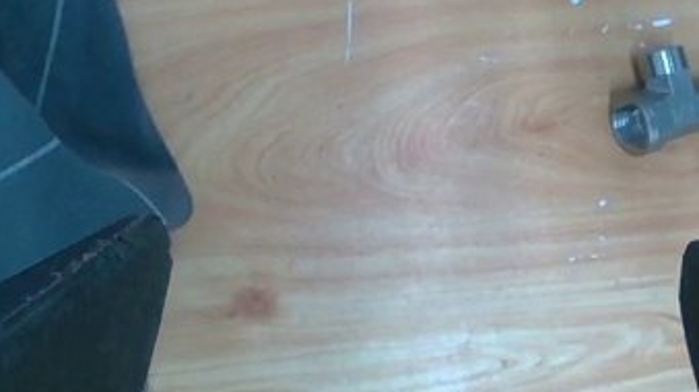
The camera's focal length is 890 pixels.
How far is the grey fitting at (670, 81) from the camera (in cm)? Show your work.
True size: about 3.5 cm
Edges: (658, 50), (690, 133)
Size in pixels = sqrt((690 - 658)^2 + (133 - 50)^2) = 89 px
Distance from the camera = focal length * true size / size in pixels = 890 * 3.5 / 89 = 35.0 cm
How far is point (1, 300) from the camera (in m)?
0.105
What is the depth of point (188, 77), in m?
0.310
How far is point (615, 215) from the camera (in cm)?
36.1
